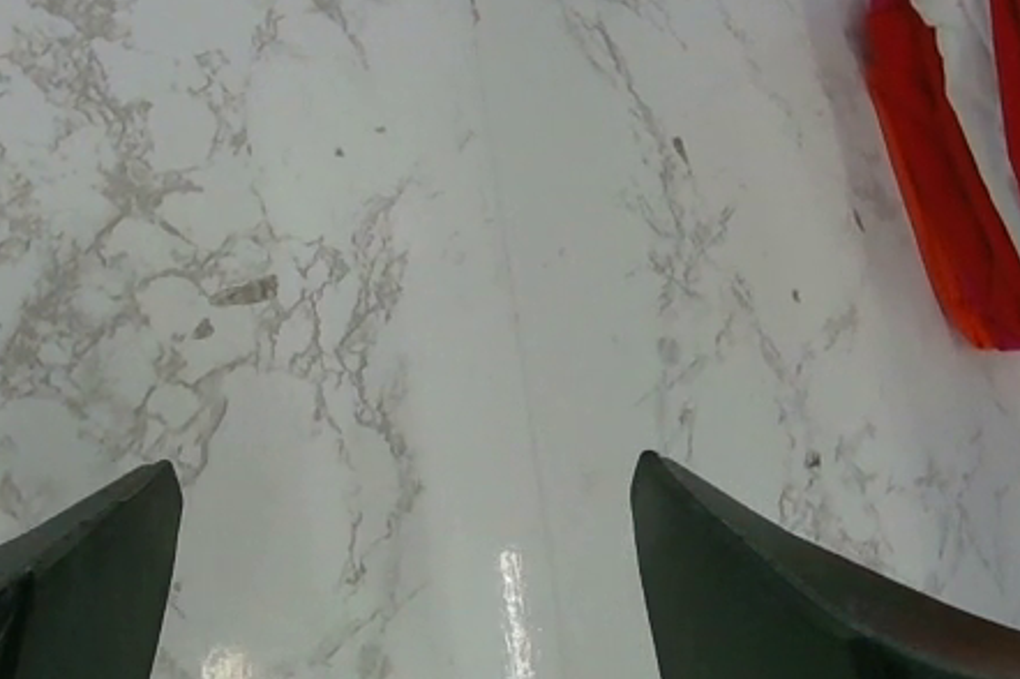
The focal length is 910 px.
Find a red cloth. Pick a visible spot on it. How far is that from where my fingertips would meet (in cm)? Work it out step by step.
Where the fingertips would meet: at (402, 486), depth ~ 14.9 cm
Red cloth: at (991, 301), depth ~ 48.4 cm
Forward = object depth - fingertip depth = 48.4 - 14.9 = 33.5 cm
Right of the fingertips ~ 31.4 cm
Down from the fingertips ~ -5.7 cm
Total distance = sqrt(forward**2 + right**2 + down**2) = sqrt(33.5**2 + 31.4**2 + (-5.7)**2) = 46.3 cm
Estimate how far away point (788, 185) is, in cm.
47.5
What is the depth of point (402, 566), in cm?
32.1
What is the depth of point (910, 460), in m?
0.466
